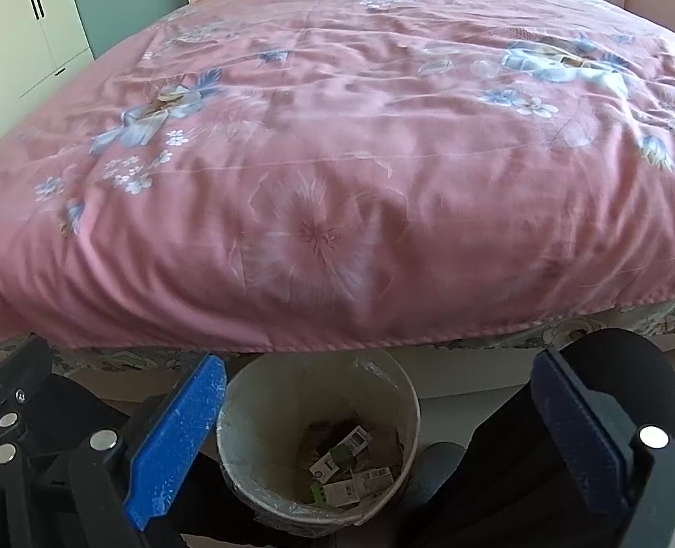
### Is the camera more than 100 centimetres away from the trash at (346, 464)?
nope

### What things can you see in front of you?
Bed with pink floral cover, bin, small boxes, cabinet, person's legs

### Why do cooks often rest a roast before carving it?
So it keeps more of its juices

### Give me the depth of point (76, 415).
34.9 centimetres

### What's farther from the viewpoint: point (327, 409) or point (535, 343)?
point (327, 409)

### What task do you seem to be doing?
I seem to be putting small items into a bin, or taking them out, at the edge of a bed.

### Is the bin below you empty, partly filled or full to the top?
The bin is partly filled, with a few items at the bottom.

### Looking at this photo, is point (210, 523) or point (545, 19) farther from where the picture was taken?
point (545, 19)

